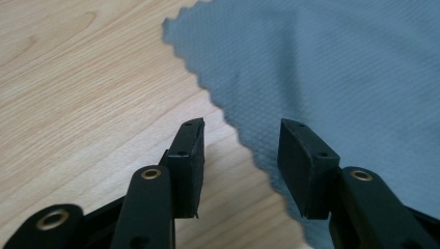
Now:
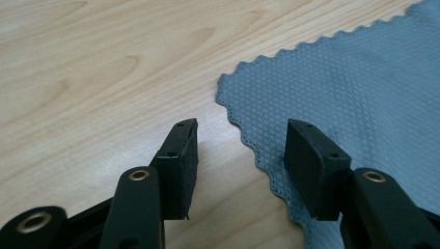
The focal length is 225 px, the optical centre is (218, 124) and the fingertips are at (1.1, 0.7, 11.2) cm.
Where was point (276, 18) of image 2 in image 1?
out of view
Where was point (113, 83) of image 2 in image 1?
[75, 34]
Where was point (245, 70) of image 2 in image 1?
[186, 15]
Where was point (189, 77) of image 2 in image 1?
[139, 23]
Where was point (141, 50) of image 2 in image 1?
[98, 6]
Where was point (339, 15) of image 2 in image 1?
out of view
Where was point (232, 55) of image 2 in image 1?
[175, 3]
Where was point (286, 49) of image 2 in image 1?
out of view
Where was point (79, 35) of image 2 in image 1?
[43, 0]
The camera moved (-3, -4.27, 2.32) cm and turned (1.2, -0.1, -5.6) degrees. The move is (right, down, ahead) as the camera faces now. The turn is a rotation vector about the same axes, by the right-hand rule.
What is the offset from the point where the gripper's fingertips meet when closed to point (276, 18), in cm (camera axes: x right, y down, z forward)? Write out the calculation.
In image 1: out of view, so can't triangulate
Depth ≈ 14.7 cm
Right of the camera = (x - centre x) × depth / focal length = (276 - 218) × 14.7 / 225 = 3.8 cm
Down from the camera = (y - centre y) × depth / focal length = (18 - 124) × 14.7 / 225 = -6.9 cm
Offset = (right, down, depth) - fingertips = (3.8, -6.9, 14.7) - (1.1, 0.7, 11.2) = (2.7, -7.6, 3.5) cm
Between the fingers? no
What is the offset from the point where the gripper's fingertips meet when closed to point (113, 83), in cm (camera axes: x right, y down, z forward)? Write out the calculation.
In image 1: (75, 34)
Lens distortion: small
Corrected for the turn = (75, 34) rotated by (-1.2, 0.1, 5.6) degrees = (86, 26)
Disparity in y = 26 - 83 = -57 px
Pixels from centre = 26 - 124 = -98 px
Depth = (focal length × move down - pixels from centre × move ahead) / disparity = (225 × (-4.27) - (-98) × 2.32) / (-57) = (-960.75 - (-227.36)) / (-57) = -733.39 / (-57) = 12.9 cm
Right of the camera = (x - centre x) × depth / focal length = (113 - 218) × 12.9 / 225 = -6.0 cm
Down from the camera = (y - centre y) × depth / focal length = (83 - 124) × 12.9 / 225 = -2.4 cm
Offset = (right, down, depth) - fingertips = (-6.0, -2.4, 12.9) - (1.1, 0.7, 11.2) = (-7.1, -3.1, 1.7) cm
Between the fingers? no
